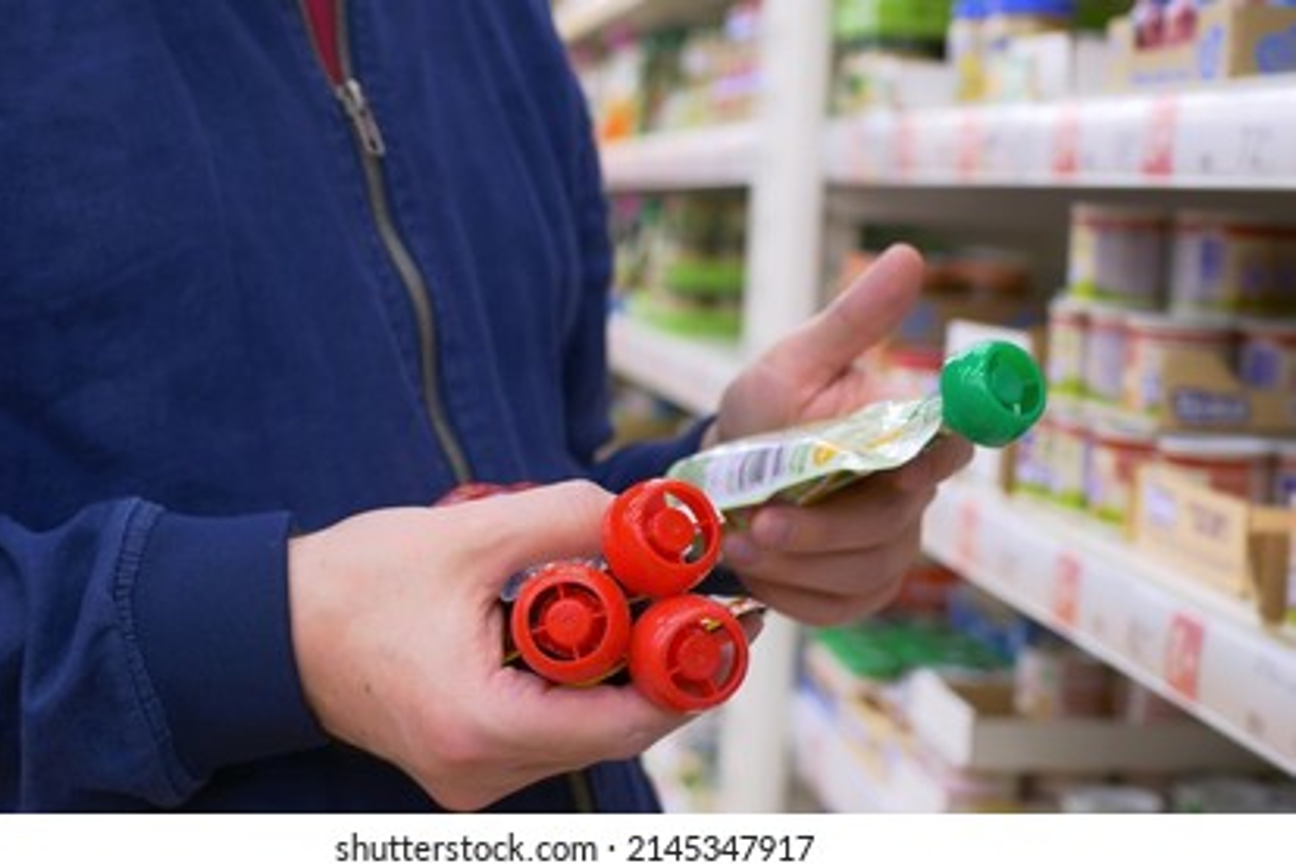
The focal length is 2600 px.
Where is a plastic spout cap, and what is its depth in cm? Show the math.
Location: (993, 392)
Opposite edges: (943, 399), (1044, 386)
Span in pixels = sqrt((1044 - 943)**2 + (399 - 386)**2) = 102 px
Physical span ~ 2.9 cm
Distance = focal length * physical span / span in pixels = 2600 * 2.9 / 102 = 73.9 cm
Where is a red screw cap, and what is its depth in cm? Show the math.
Location: (571, 624)
Opposite edges: (536, 574), (605, 674)
Span in pixels = sqrt((605 - 536)**2 + (674 - 574)**2) = 121 px
Physical span ~ 3.4 cm
Distance = focal length * physical span / span in pixels = 2600 * 3.4 / 121 = 73.1 cm
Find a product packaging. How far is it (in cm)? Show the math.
Location: (874, 433)
Opposite edges: (671, 477), (1044, 380)
Span in pixels = sqrt((1044 - 671)**2 + (477 - 380)**2) = 385 px
Physical span ~ 11.6 cm
Distance = focal length * physical span / span in pixels = 2600 * 11.6 / 385 = 78.3 cm
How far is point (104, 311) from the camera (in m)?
0.829
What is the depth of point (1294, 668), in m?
0.964
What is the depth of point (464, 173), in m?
0.942
